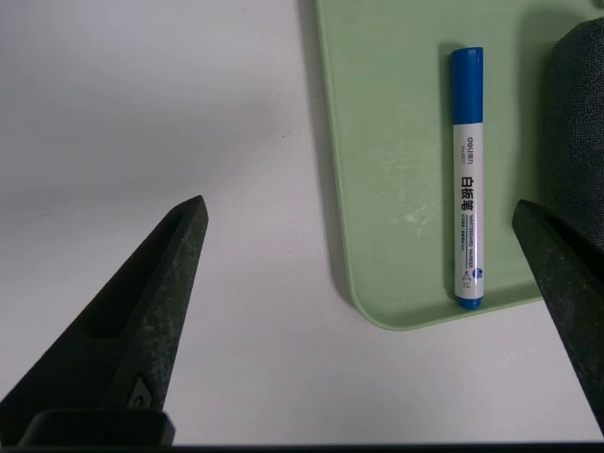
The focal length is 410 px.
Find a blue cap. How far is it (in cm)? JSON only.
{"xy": [468, 56], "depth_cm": 20.8}
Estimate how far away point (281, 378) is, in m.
0.242
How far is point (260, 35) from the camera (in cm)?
20.1
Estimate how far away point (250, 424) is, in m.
0.244
